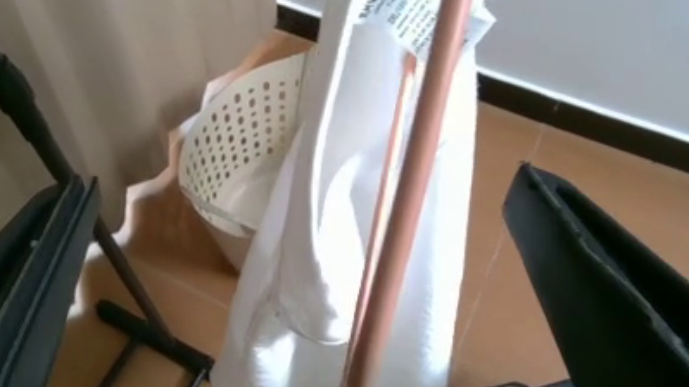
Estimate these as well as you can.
<question>Which object, the spot at pixel x=546, y=120 or the spot at pixel x=111, y=190, has more distance to the camera?</question>
<answer>the spot at pixel x=546, y=120</answer>
<question>Camera-to-spot at pixel x=168, y=251 range? Round it.</question>
<answer>1.3 m</answer>
<question>How far is the spot at pixel x=669, y=97 from me, looking through this camera? Round it.</question>
<answer>1.3 m</answer>
